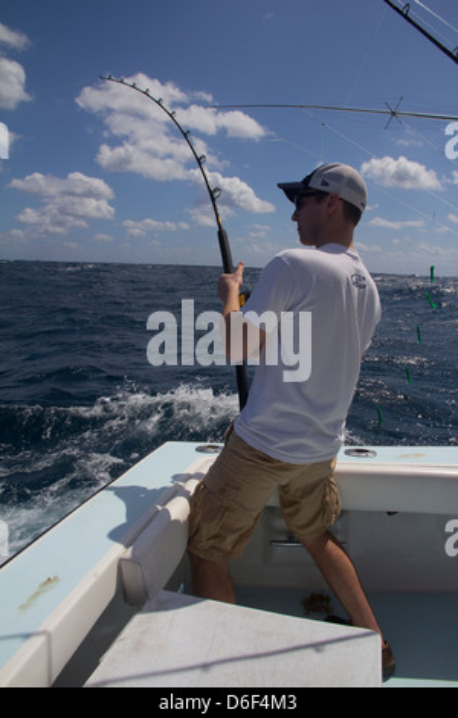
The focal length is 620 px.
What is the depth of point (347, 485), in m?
2.282
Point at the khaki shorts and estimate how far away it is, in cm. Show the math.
Pixel: (249, 497)
Endpoints: (190, 517), (335, 483)
Apparent size = √((335 − 190)² + (517 − 483)²) = 149 px
Real size ≈ 47.1 cm
Depth = focal length × real size / apparent size = 620 × 47.1 / 149 = 196.0 cm
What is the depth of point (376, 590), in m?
2.629
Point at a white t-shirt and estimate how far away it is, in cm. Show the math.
Pixel: (306, 365)
Endpoints: (287, 462), (330, 243)
Apparent size = √((330 − 287)² + (462 − 243)²) = 223 px
Real size ≈ 66.5 cm
Depth = focal length × real size / apparent size = 620 × 66.5 / 223 = 184.9 cm
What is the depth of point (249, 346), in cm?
182.4
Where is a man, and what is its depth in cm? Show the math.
Pixel: (303, 407)
Endpoints: (234, 599), (335, 164)
Apparent size = √((335 − 234)² + (599 − 164)²) = 447 px
Real size ≈ 137.4 cm
Depth = focal length × real size / apparent size = 620 × 137.4 / 447 = 190.6 cm
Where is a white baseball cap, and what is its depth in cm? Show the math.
Pixel: (332, 184)
Endpoints: (280, 184), (367, 188)
Apparent size = √((367 − 280)² + (188 − 184)²) = 87 px
Real size ≈ 26.7 cm
Depth = focal length × real size / apparent size = 620 × 26.7 / 87 = 190.3 cm
